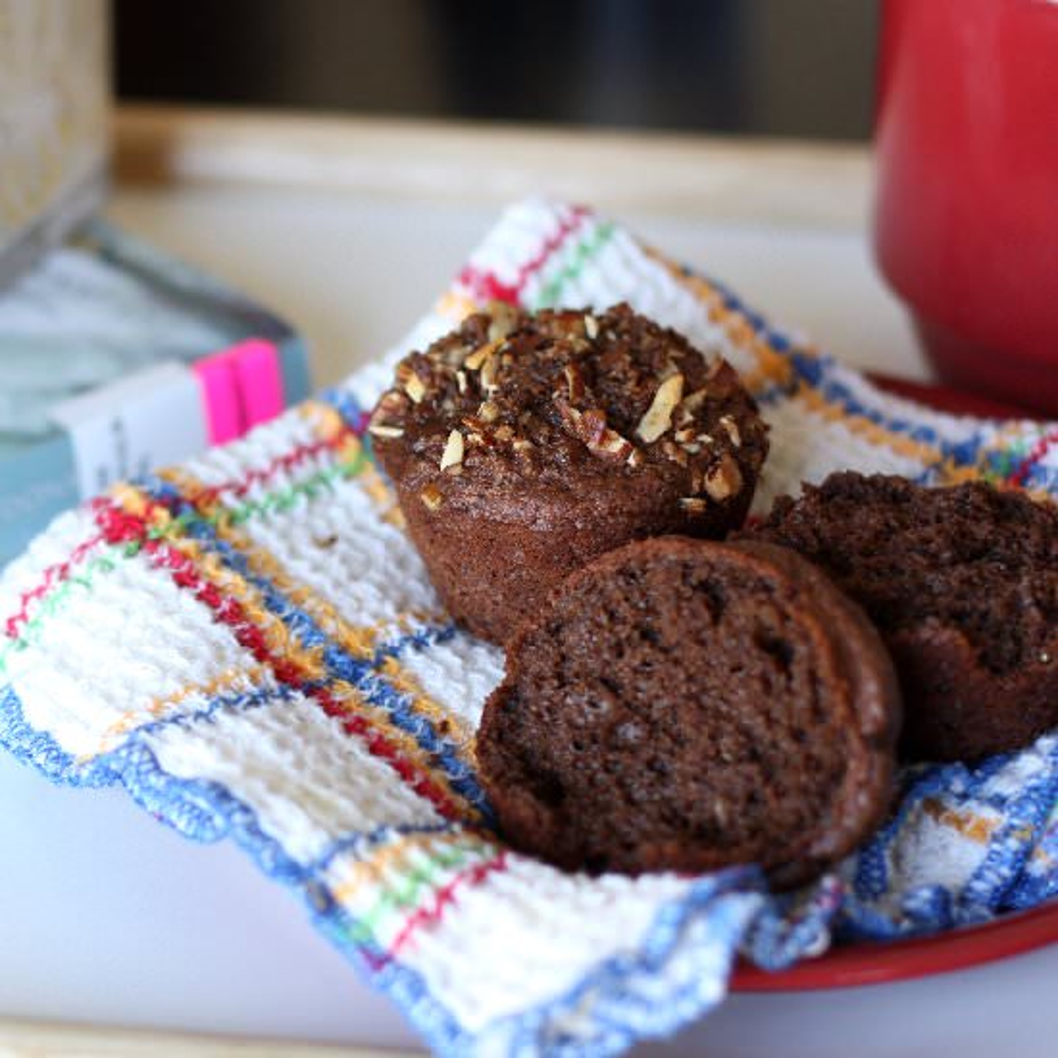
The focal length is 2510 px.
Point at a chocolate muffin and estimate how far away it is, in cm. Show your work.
Pixel: (693, 718)
Edges: (478, 733), (897, 699)
Size in pixels = √((897 - 478)² + (733 - 699)²) = 420 px
Real size ≈ 6.8 cm
Depth = focal length · real size / size in pixels = 2510 · 6.8 / 420 = 40.6 cm
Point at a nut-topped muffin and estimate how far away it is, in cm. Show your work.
Pixel: (560, 451)
Edges: (395, 485), (753, 404)
Size in pixels = √((753 - 395)² + (485 - 404)²) = 367 px
Real size ≈ 6.7 cm
Depth = focal length · real size / size in pixels = 2510 · 6.7 / 367 = 45.8 cm
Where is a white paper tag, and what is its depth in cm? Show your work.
Pixel: (133, 426)
Edges: (74, 454), (201, 395)
Size in pixels = √((201 - 74)² + (454 - 395)²) = 140 px
Real size ≈ 3.0 cm
Depth = focal length · real size / size in pixels = 2510 · 3.0 / 140 = 53.8 cm
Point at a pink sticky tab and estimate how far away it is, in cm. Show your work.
Pixel: (241, 387)
Edges: (216, 443), (262, 339)
Size in pixels = √((262 - 216)² + (443 - 339)²) = 114 px
Real size ≈ 2.5 cm
Depth = focal length · real size / size in pixels = 2510 · 2.5 / 114 = 55.0 cm
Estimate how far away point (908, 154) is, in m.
0.532
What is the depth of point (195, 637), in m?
0.443
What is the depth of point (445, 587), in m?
0.467
